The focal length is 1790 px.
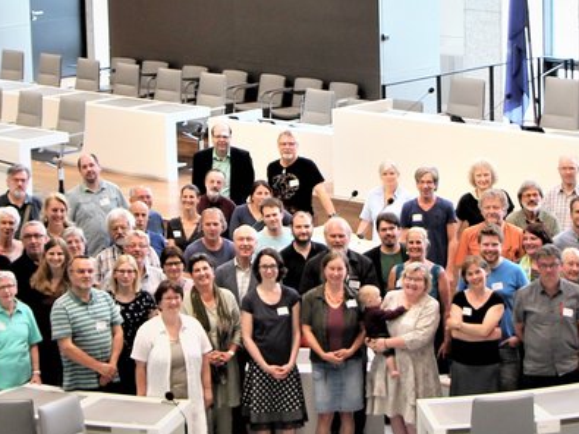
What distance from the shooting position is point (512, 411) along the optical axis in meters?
8.94

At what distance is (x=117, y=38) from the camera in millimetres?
22170

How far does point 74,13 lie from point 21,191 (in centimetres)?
1334

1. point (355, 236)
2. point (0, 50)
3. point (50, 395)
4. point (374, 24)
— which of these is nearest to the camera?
point (50, 395)

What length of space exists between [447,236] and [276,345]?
1784 millimetres

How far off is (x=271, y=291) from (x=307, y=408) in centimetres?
85

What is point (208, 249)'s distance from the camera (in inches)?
417

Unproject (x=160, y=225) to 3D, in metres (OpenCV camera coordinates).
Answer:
(-0.85, 0.05, 11.91)

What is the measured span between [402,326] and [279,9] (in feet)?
35.4

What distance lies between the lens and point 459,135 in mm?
15311

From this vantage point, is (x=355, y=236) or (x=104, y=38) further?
(x=104, y=38)

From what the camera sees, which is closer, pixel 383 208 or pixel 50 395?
pixel 50 395

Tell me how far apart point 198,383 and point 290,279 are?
3.63 feet

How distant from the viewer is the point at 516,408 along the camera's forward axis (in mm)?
8944

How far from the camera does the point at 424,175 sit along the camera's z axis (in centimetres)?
1106

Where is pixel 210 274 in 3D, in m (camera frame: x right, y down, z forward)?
(-0.43, 0.32, 9.82)

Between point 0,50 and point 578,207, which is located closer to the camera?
point 578,207

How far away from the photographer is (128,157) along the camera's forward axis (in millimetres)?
17987

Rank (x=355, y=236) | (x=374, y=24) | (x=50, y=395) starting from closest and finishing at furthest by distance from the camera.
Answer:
(x=50, y=395)
(x=355, y=236)
(x=374, y=24)

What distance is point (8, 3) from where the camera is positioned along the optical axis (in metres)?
23.6

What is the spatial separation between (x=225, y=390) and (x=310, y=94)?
8.23 m

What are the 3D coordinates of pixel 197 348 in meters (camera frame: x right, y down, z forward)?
(-0.49, 0.70, 9.65)

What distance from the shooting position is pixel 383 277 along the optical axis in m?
10.5
